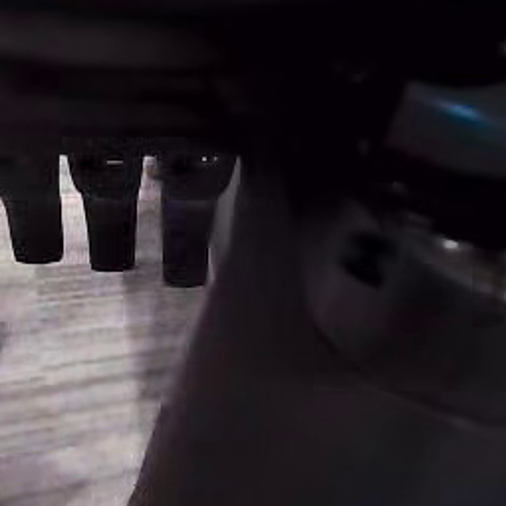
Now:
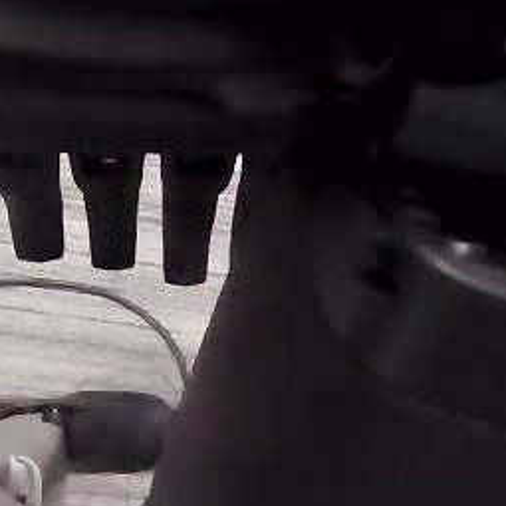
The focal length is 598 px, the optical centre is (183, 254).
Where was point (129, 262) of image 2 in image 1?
on the gripper
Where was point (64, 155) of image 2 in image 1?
on the gripper
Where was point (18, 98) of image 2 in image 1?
on the gripper
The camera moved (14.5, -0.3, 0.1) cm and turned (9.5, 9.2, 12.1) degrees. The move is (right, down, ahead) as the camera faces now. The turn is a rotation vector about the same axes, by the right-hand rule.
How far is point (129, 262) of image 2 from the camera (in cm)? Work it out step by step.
Same point in image 1: it moves with the camera, so can't triangulate
Depth ≈ 7.6 cm
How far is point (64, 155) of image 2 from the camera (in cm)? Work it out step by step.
Same point in image 1: it moves with the camera, so can't triangulate
Depth ≈ 6.4 cm
